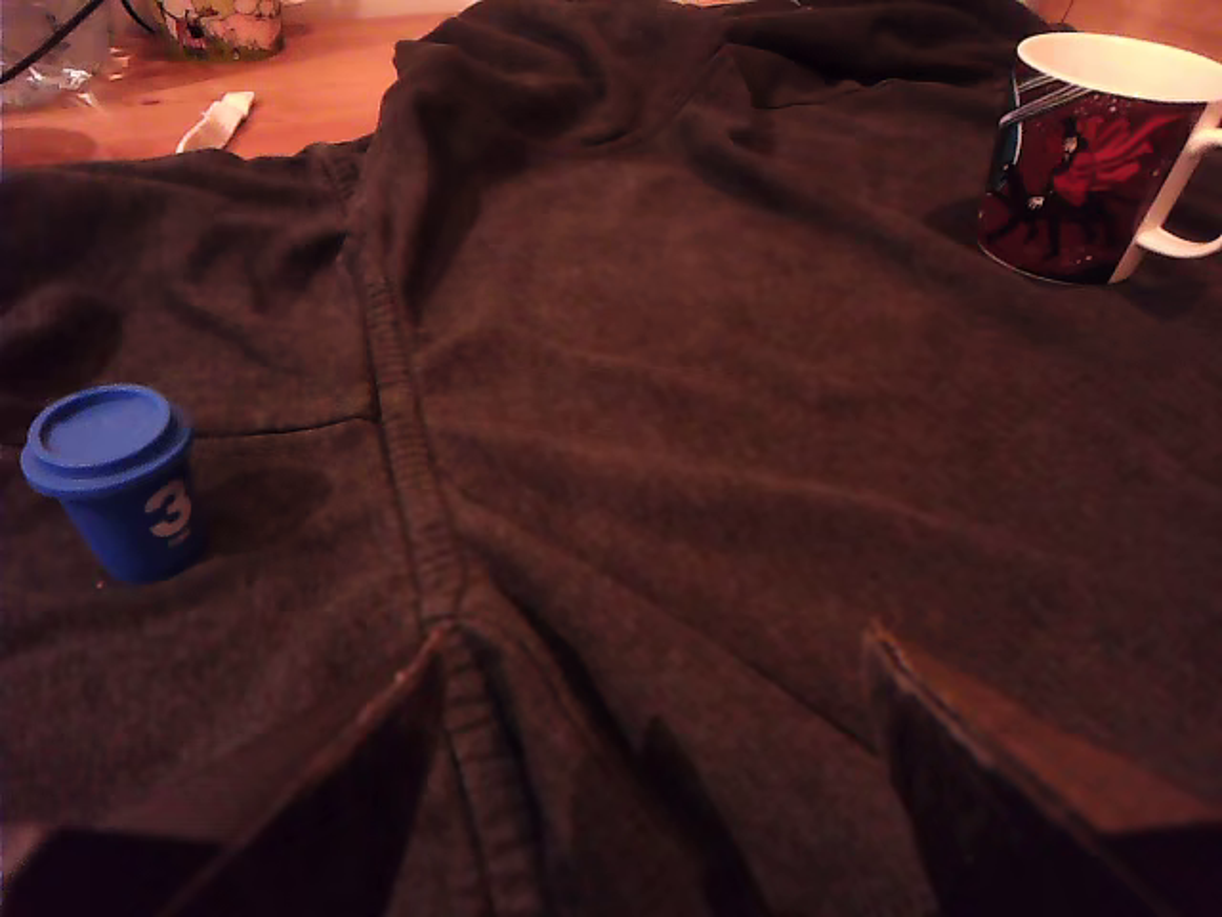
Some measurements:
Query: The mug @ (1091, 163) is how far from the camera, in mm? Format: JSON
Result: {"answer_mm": 333}
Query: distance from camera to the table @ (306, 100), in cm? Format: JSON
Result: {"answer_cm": 48.2}
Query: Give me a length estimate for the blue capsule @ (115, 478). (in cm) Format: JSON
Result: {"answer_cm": 4.8}
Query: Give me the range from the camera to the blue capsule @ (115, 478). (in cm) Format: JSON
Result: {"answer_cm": 19.6}
